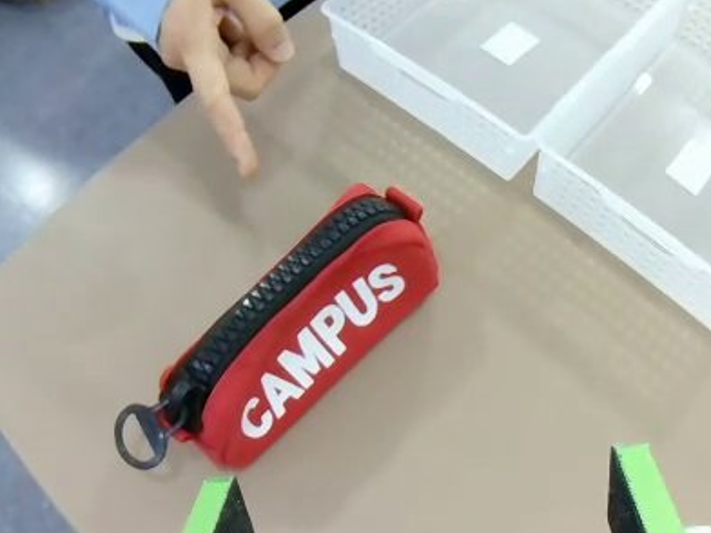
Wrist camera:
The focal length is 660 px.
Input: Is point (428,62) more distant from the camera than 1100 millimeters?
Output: No.
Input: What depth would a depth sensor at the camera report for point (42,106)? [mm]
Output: Roughly 1804 millimeters.
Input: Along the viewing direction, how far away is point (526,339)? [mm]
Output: Somewhere near 476 millimeters.
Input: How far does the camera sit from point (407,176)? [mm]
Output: I'd say 541 millimeters.
